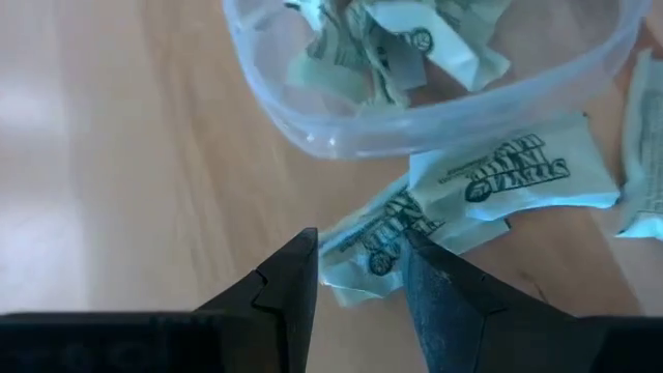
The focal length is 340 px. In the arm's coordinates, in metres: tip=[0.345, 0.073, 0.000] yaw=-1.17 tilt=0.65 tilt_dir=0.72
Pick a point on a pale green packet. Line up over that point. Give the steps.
Pale green packet: pixel (643, 120)
Spot straight below the gripper: (364, 248)
Gap right in the image ≈ 0.088 m
Gap up in the image ≈ 0.036 m
Image right, in the arm's axes = (cos(yaw), sin(yaw)) = (cos(-1.17), sin(-1.17)) = (0.390, -0.921)
Image up, in the arm's axes = (-sin(yaw), cos(yaw)) = (0.921, 0.390)
Move = gap right × image right + gap up × image up = 0.088 × (0.390, -0.921) + 0.036 × (0.921, 0.390) = (0.067, -0.067) m
New position = tip + move = (0.345, 0.073) + (0.067, -0.067) = (0.412, 0.006) m
Distance to move = √(0.067² + (-0.067)²) = 0.095 m
Already lined up (within 0.02 m)? 0.095 ≥ 0.02, so no
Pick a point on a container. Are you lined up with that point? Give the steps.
Container: pixel (565, 39)
Spot straight below the gripper: (364, 248)
Gap right in the image ≈ 0.072 m
Gap up in the image ≈ 0.069 m
Image right, in the arm's axes = (cos(yaw), sin(yaw)) = (cos(-1.17), sin(-1.17)) = (0.390, -0.921)
Image up, in the arm's axes = (-sin(yaw), cos(yaw)) = (0.921, 0.390)
Move = gap right × image right + gap up × image up = 0.072 × (0.390, -0.921) + 0.069 × (0.921, 0.390) = (0.092, -0.039) m
New position = tip + move = (0.345, 0.073) + (0.092, -0.039) = (0.437, 0.034) m
Distance to move = √(0.092² + (-0.039)²) = 0.100 m
Lined up (within 0.02 m)? 0.100 ≥ 0.02, so no
